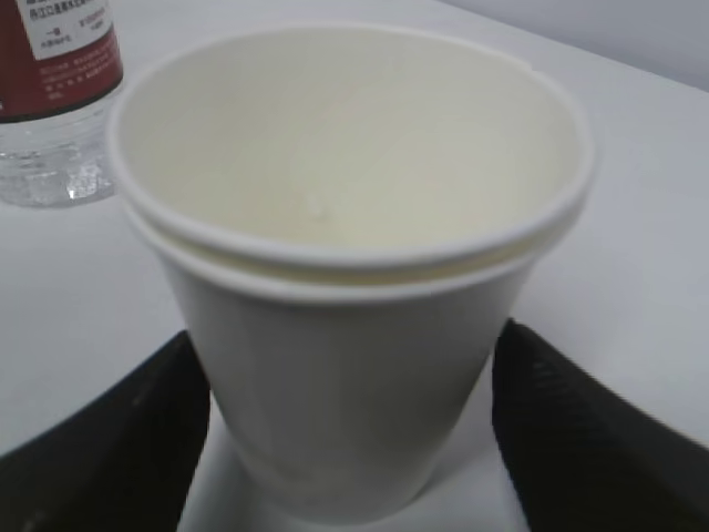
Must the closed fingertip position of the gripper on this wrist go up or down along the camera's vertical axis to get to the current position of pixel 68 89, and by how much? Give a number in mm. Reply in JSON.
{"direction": "up", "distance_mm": 77}

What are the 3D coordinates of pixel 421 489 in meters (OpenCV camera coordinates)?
(0.015, 0.055, 0.124)

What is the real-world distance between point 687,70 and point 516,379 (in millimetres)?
317

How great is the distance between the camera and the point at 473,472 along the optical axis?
0.420 ft

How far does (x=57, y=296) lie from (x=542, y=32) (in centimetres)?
35.1

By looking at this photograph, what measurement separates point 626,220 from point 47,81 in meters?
0.21

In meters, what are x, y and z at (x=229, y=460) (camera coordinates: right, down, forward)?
(-0.030, 0.051, 0.129)

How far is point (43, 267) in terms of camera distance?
17.9cm

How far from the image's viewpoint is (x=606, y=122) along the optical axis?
27.4 cm

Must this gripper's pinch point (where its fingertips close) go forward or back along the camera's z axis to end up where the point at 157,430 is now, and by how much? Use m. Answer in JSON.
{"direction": "back", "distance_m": 0.032}

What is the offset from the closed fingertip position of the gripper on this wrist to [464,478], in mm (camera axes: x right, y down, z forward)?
(26, 29, 6)

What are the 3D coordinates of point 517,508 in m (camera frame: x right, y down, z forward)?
(0.036, 0.058, 0.122)

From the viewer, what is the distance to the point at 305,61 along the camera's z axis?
0.366 ft

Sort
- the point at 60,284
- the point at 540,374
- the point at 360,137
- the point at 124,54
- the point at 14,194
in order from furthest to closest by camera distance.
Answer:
1. the point at 124,54
2. the point at 14,194
3. the point at 60,284
4. the point at 360,137
5. the point at 540,374

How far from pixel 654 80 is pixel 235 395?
1.054ft

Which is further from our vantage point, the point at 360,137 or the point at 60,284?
the point at 60,284

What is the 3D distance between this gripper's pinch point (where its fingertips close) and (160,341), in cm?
6.5

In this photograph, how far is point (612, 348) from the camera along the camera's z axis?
0.16 metres

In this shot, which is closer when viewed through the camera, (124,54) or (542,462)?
(542,462)

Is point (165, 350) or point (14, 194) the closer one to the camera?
point (165, 350)

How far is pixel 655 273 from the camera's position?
0.609 feet

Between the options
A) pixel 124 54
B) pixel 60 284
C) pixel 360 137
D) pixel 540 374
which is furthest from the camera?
pixel 124 54

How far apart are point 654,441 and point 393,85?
0.260 ft

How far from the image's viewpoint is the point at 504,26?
1.265 feet

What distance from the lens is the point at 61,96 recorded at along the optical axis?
0.18m

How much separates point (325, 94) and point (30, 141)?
0.12 m

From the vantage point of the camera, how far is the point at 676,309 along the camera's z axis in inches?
6.78
